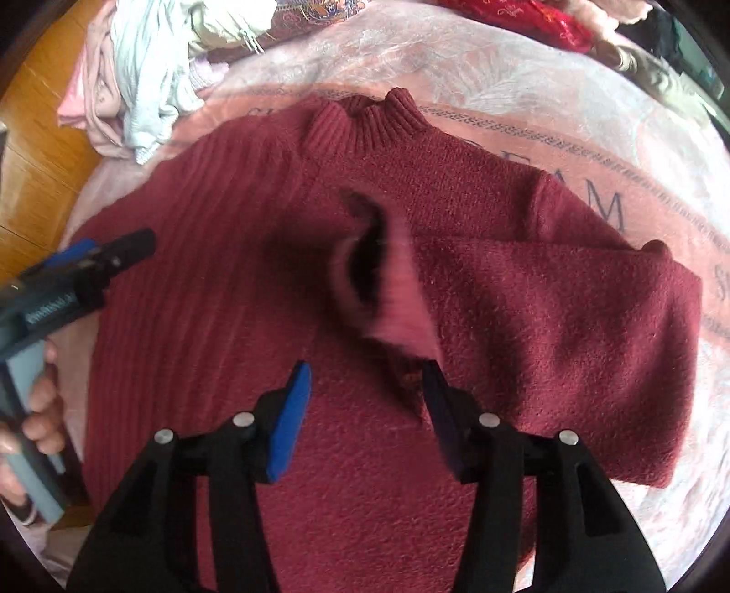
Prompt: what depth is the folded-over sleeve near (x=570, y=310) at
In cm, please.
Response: Roughly 13.4cm

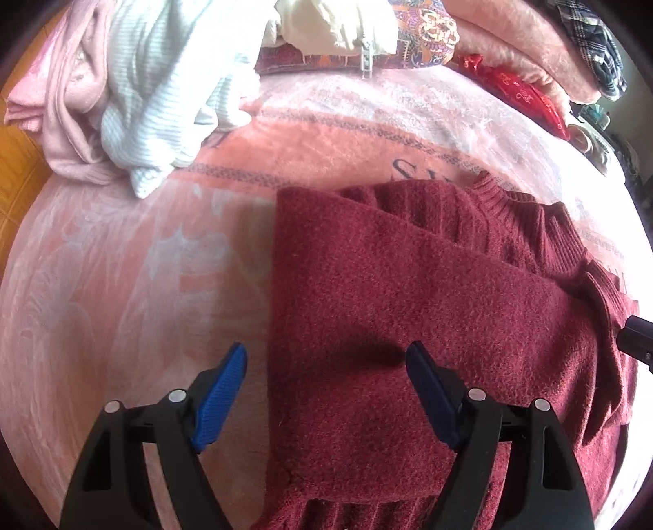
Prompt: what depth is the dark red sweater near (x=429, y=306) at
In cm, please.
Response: Roughly 13.1cm

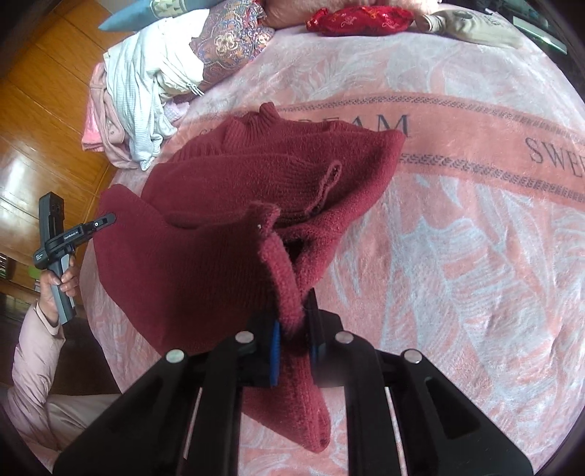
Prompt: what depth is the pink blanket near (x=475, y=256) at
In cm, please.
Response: Roughly 15.2cm

